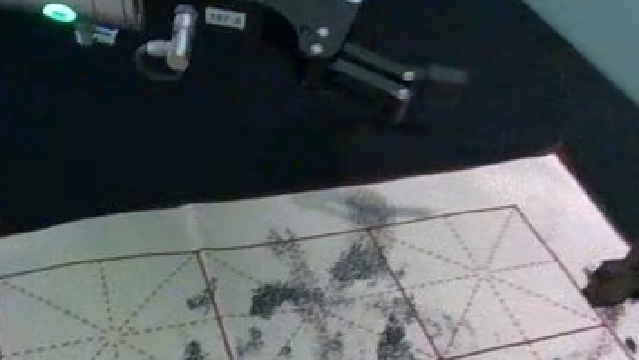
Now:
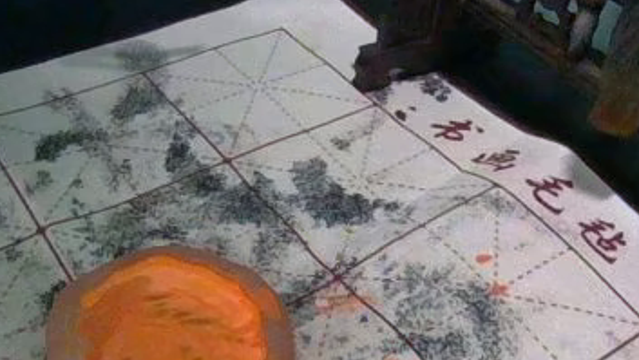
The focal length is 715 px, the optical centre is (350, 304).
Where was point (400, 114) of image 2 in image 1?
[631, 344]
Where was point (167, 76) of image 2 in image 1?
[392, 239]
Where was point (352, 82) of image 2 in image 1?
[582, 290]
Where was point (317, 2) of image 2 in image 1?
[555, 183]
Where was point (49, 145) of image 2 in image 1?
[265, 297]
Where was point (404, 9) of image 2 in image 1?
out of view
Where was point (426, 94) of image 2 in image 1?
out of view
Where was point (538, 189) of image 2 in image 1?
out of view
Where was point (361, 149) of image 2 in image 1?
out of view
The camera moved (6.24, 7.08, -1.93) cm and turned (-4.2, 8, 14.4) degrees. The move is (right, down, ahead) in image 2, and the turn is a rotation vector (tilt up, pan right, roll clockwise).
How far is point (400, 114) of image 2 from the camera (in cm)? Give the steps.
In image 1: (631, 344)
Lens distortion: small
Without the rotation = (631, 344) rotated by (4.2, -8, -14.4) degrees = (517, 235)
Shift in y = 235 - 114 = 121 px
Pixels from centre = 235 - 304 = -69 px
Depth = (focal length * move down - pixels from centre * move ahead) / shift = (715 * 7.08 - (-69) * (-1.93)) / 121 = (5062.2 - 133.17) / 121 = 4929.03 / 121 = 40.7 cm
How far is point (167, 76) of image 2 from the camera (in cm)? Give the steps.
In image 1: (392, 239)
Lens distortion: small
Without the rotation = (392, 239) rotated by (4.2, -8, -14.4) degrees = (269, 190)
Shift in y = 190 - 76 = 114 px
Pixels from centre = 190 - 304 = -114 px
Depth = (focal length * move down - pixels from centre * move ahead) / shift = (715 * 7.08 - (-114) * (-1.93)) / 114 = (5062.2 - 220.02) / 114 = 4842.18 / 114 = 42.5 cm
